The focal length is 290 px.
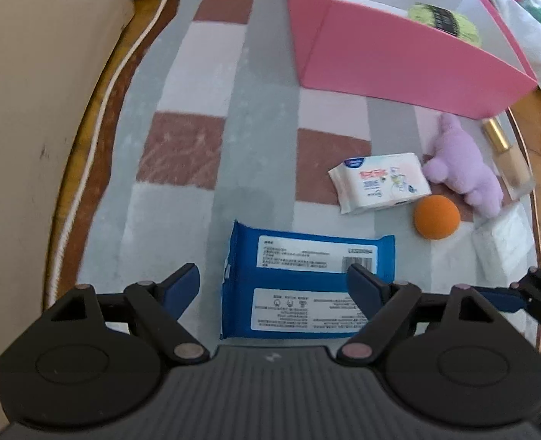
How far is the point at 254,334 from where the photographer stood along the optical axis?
182mm

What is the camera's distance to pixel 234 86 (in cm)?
24.1

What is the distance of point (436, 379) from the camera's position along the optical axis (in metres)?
0.049

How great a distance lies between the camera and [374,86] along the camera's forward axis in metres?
0.244

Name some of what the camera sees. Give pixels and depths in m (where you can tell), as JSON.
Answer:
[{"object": "beige wall panel", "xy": [27, 118]}, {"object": "gold-capped bottle", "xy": [506, 156], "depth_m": 0.257}, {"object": "blue wipes pack", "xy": [299, 283], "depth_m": 0.192}, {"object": "round table", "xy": [88, 126], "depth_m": 0.212}]

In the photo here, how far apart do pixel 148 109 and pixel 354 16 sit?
0.186m

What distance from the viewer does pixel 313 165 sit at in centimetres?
23.3

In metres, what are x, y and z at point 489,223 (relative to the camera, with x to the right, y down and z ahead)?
(0.228, 0.007, 0.236)

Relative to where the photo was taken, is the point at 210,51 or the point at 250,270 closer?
the point at 250,270

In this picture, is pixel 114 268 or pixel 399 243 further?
pixel 399 243

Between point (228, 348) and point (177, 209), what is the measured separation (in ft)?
0.526

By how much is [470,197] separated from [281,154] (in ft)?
0.621

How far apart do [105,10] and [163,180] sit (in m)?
0.191

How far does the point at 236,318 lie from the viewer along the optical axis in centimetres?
18.2

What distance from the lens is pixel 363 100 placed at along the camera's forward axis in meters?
0.260

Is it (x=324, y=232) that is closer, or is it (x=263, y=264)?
(x=263, y=264)

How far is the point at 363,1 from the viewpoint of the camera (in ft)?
0.992

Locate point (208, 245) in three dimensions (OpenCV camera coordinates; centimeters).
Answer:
(-4.5, 1.9, 20.5)
